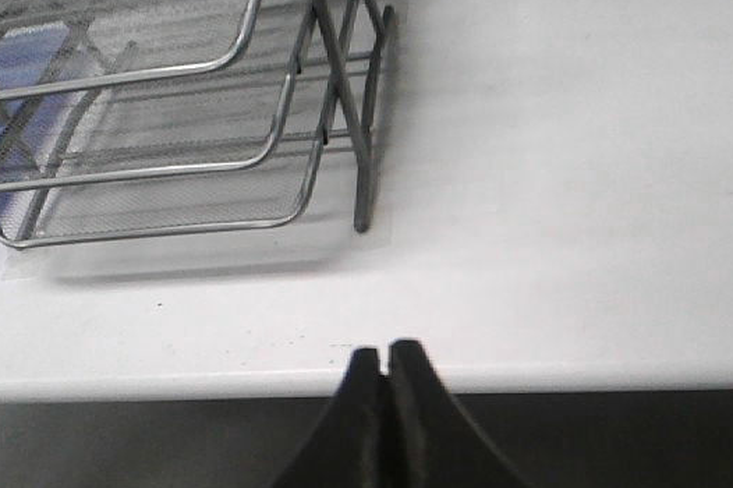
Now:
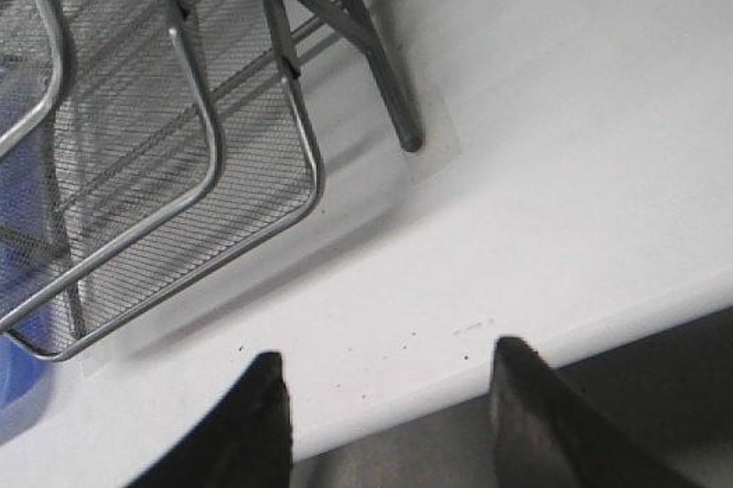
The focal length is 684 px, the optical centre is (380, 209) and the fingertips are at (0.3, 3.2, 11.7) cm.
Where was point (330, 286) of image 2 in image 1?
[257, 288]
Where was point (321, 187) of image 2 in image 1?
[299, 213]
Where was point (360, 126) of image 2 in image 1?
[330, 204]
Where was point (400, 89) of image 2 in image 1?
[368, 195]
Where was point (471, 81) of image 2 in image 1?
[414, 211]
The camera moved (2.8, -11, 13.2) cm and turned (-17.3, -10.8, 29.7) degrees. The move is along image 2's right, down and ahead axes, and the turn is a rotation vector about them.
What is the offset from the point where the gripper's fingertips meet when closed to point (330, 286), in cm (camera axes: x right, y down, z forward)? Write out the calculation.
In image 1: (257, 288)
Lens distortion: small
Without the rotation = (257, 288) rotated by (17.3, 10.8, -29.7) degrees = (384, 106)
Shift in y = 106 - 286 = -180 px
Pixels from centre = 106 - 209 = -103 px
Depth = (focal length × move down - pixels from centre × move ahead) / shift = (684 × (-11) - (-103) × 13.2) / (-180) = (-7524 - (-1359.6)) / (-180) = -6164.4 / (-180) = 34.2 cm
Right of the camera = (x - centre x) × depth / focal length = (330 - 380) × 34.2 / 684 = -2.5 cm
Down from the camera = (y - centre y) × depth / focal length = (286 - 209) × 34.2 / 684 = 3.9 cm
Offset = (right, down, depth) - fingertips = (-2.5, 3.9, 34.2) - (0.3, 3.2, 11.7) = (-2.8, 0.7, 22.5) cm
Between the fingers? no
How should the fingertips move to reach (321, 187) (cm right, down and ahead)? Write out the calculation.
In image 1: (299, 213)
Lens distortion: small
Without the rotation = (299, 213) rotated by (17.3, 10.8, -29.7) degrees = (382, 18)
Shift in y = 18 - 187 = -169 px
Pixels from centre = 18 - 209 = -191 px
Depth = (focal length × move down - pixels from centre × move ahead) / shift = (684 × (-11) - (-191) × 13.2) / (-169) = (-7524 - (-2521.2)) / (-169) = -5002.8 / (-169) = 29.6 cm
Right of the camera = (x - centre x) × depth / focal length = (321 - 380) × 29.6 / 684 = -2.6 cm
Down from the camera = (y - centre y) × depth / focal length = (187 - 209) × 29.6 / 684 = -1.0 cm
Offset = (right, down, depth) - fingertips = (-2.6, -1.0, 29.6) - (0.3, 3.2, 11.7) = (-2.9, -4.2, 17.9) cm
Between the fingers? no
